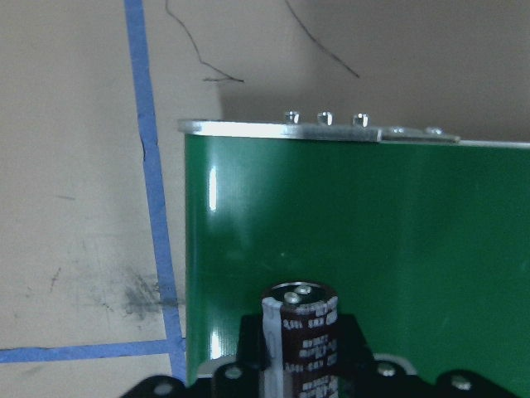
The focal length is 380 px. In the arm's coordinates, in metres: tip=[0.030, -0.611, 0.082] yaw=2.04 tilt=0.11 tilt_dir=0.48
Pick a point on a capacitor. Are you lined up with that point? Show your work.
Capacitor: pixel (301, 332)
Where the gripper would land: (296, 338)
Offset right in the image ~ 0.000 m
Offset up in the image ~ 0.015 m
Image right, in the arm's axes = (cos(yaw), sin(yaw)) = (cos(2.04), sin(2.04)) = (-0.452, 0.892)
Image up, in the arm's axes = (-sin(yaw), cos(yaw)) = (-0.892, -0.452)
Move = offset right * image right + offset up * image up = 0.000 * (-0.452, 0.892) + 0.015 * (-0.892, -0.452) = (-0.013, -0.007) m
New position = tip + move = (0.030, -0.611) + (-0.013, -0.007) = (0.017, -0.618) m
Distance to move = sqrt((-0.013)**2 + (-0.007)**2) = 0.015 m
Lined up (within 0.02 m)? 0.015 < 0.02, so yes
